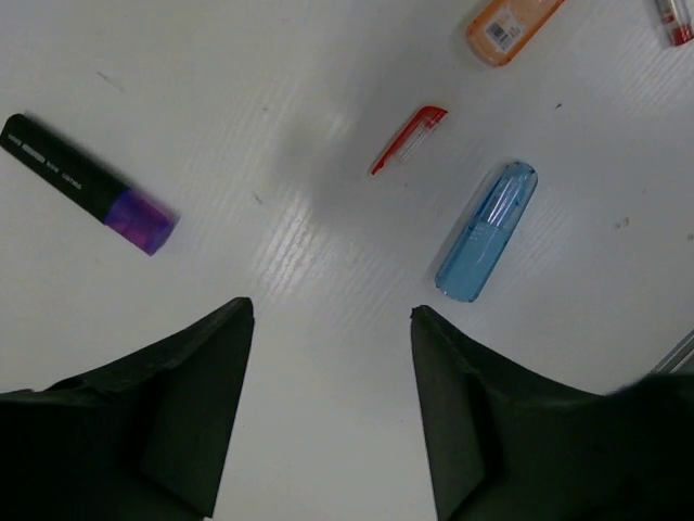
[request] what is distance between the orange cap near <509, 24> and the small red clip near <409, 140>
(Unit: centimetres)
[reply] 7.2
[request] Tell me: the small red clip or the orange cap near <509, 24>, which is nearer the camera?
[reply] orange cap
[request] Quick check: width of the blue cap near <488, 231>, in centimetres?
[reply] 2.4
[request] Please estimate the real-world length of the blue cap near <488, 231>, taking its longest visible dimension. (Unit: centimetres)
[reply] 8.4
